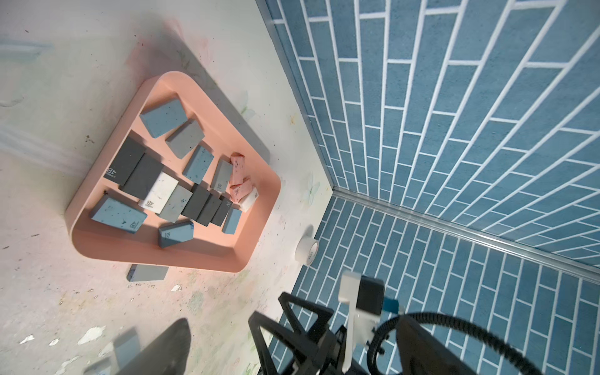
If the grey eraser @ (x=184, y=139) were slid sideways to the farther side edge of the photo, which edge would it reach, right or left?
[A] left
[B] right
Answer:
B
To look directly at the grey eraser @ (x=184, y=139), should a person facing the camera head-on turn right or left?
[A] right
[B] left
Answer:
A
